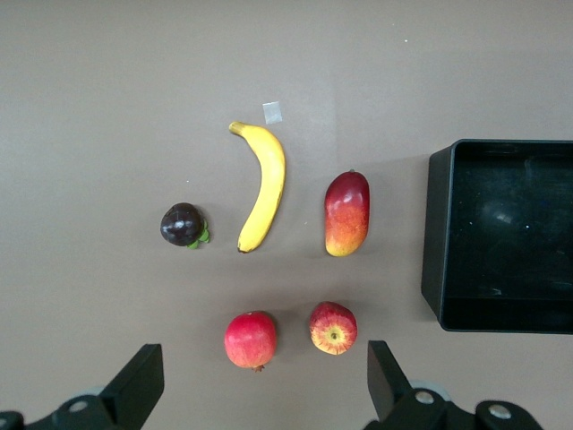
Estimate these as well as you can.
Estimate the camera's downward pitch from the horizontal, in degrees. 83
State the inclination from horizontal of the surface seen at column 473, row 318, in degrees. 88
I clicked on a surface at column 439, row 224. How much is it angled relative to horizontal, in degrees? 84
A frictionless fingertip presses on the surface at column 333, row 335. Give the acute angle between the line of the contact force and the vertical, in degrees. 7
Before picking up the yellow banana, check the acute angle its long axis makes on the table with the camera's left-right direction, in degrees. 86
